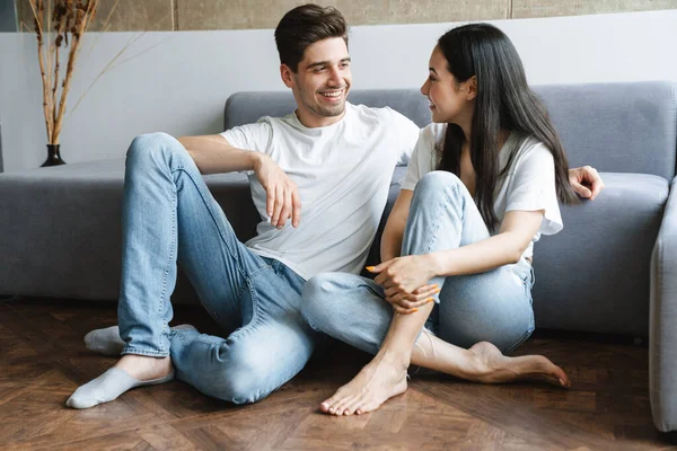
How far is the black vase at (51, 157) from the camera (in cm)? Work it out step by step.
Opposite edges: (42, 163), (65, 163)
Actual size ≈ 10.5 cm
Apparent size = 65 − 42 = 23 px
Focal length ≈ 790 px
Depth = focal length × actual size / apparent size = 790 × 10.5 / 23 = 360.7 cm
